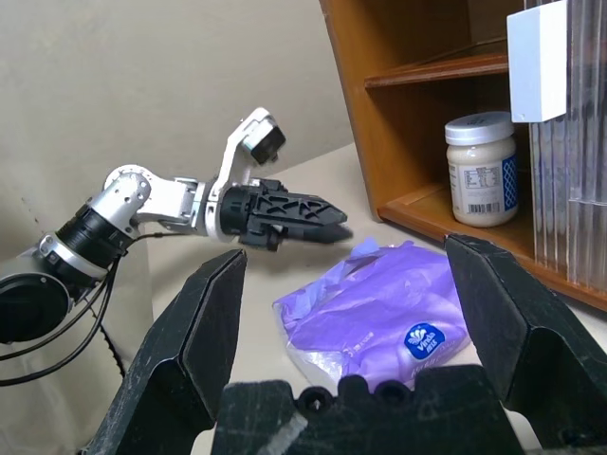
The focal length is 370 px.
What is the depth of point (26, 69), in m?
0.793
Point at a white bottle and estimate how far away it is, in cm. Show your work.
Location: (481, 151)
Endpoints: (477, 114), (489, 225)
Size in pixels = √((489 − 477)² + (225 − 114)²) = 112 px
Real size ≈ 10.4 cm
Depth = focal length × real size / size in pixels = 370 × 10.4 / 112 = 34.4 cm
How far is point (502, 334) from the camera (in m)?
0.076
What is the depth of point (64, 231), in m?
0.342
